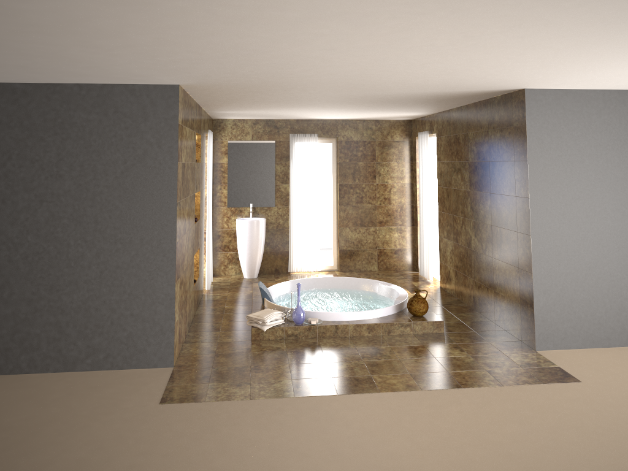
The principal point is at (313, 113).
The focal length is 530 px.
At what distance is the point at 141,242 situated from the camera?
4706 millimetres

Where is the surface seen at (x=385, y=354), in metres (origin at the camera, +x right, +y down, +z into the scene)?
(0.66, 2.24, 4.92)

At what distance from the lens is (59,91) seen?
4751 millimetres

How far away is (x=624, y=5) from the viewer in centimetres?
246

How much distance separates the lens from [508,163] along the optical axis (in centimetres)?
557

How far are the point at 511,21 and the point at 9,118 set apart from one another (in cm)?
422

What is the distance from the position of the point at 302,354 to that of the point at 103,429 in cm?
191

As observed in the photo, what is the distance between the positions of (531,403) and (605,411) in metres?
0.49

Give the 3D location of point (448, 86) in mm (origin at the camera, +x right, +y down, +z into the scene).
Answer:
(1294, -258, 5094)

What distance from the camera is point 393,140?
29.4 ft

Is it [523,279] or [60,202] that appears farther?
[523,279]

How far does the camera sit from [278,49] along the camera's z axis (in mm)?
3402

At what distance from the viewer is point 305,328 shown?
5.39m

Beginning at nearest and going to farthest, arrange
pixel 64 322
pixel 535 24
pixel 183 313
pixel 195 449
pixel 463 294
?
pixel 535 24, pixel 195 449, pixel 64 322, pixel 183 313, pixel 463 294

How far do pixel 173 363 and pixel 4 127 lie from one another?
255 cm

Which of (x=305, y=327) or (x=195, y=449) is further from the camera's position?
(x=305, y=327)

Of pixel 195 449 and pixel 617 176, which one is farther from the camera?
pixel 617 176

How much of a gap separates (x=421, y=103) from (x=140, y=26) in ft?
14.5

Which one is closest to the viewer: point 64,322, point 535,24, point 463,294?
point 535,24

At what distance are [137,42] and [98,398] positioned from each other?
9.15ft

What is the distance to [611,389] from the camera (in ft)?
13.6

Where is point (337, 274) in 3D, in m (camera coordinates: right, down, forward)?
(0.38, 2.57, 8.46)

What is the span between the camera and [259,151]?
28.5ft
